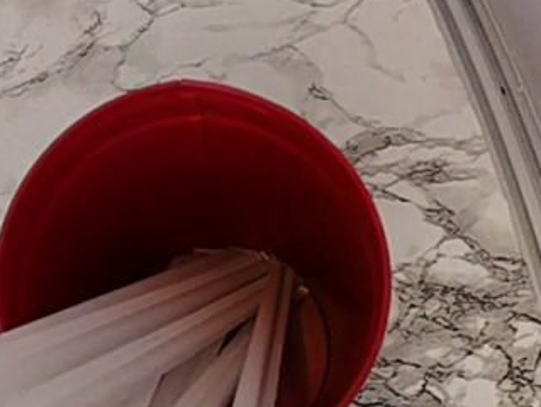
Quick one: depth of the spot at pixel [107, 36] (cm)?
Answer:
Roughly 35.5cm from the viewpoint.
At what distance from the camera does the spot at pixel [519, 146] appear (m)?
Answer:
Roughly 0.366m.
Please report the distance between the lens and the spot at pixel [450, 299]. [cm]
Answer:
About 29.5cm from the camera.
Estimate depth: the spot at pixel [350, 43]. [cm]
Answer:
35.6cm, roughly.
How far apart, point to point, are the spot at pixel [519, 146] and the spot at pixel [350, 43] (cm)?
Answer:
Straight line: 13.2cm.
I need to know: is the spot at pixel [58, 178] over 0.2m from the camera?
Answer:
No
